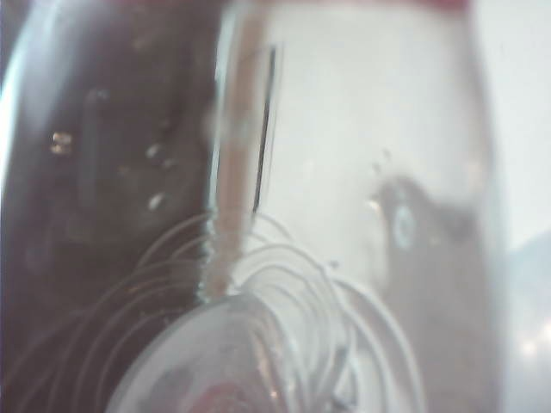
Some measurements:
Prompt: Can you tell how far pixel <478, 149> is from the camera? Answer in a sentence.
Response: I'd estimate 17.6cm.

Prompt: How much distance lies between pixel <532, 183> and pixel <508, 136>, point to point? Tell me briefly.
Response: Straight line: 2.3cm.

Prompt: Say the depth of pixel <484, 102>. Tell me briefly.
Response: Around 17.5cm.

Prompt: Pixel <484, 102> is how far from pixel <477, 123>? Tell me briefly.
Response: 0.9cm or so.

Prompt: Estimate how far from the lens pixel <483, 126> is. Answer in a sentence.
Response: It's 17.5cm away.

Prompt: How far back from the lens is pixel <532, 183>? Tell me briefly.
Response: Estimated at 15.5cm.

